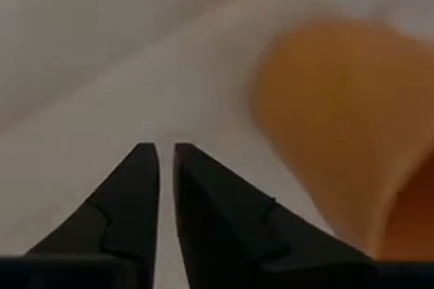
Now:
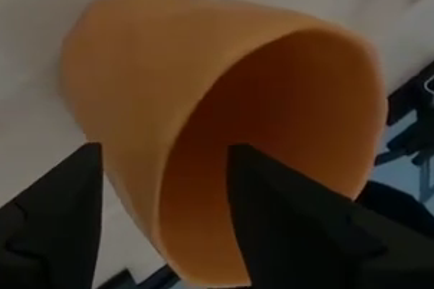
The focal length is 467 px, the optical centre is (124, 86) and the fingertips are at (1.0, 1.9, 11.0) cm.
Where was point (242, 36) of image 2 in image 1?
out of view
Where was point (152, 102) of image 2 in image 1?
[371, 148]
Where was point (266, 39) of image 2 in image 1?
out of view
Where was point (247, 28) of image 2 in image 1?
out of view
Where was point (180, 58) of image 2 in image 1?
[398, 110]
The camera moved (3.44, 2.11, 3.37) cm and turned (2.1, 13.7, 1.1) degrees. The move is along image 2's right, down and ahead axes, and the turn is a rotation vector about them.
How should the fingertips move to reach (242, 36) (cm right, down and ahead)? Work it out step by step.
Same point in image 1: out of view, so can't triangulate
Depth: about 11.8 cm
Right of the camera = (x - centre x) * depth / focal length = (242 - 124) * 11.8 / 467 = 3.0 cm
Down from the camera = (y - centre y) * depth / focal length = (36 - 86) * 11.8 / 467 = -1.3 cm
Offset = (right, down, depth) - fingertips = (3.0, -1.3, 11.8) - (1.0, 1.9, 11.0) = (2.0, -3.2, 0.8) cm
Between the fingers? no
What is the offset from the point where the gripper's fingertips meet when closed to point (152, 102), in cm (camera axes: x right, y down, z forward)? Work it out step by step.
Same point in image 1: (371, 148)
Lens distortion: small
Corrected for the turn = (371, 148) rotated by (-2.1, -13.7, -1.1) degrees = (244, 156)
Disparity in x = 244 - 152 = 92 px
Pixels from centre = 244 - 124 = 120 px
Depth = (focal length * move right - pixels from centre * move ahead) / disparity = (467 * 3.44 - 120 * 3.37) / 92 = (1606.48 - 404.4) / 92 = 1202.08 / 92 = 13.1 cm
Right of the camera = (x - centre x) * depth / focal length = (152 - 124) * 13.1 / 467 = 0.8 cm
Down from the camera = (y - centre y) * depth / focal length = (102 - 86) * 13.1 / 467 = 0.4 cm
Offset = (right, down, depth) - fingertips = (0.8, 0.4, 13.1) - (1.0, 1.9, 11.0) = (-0.2, -1.5, 2.1) cm
Between the fingers? no
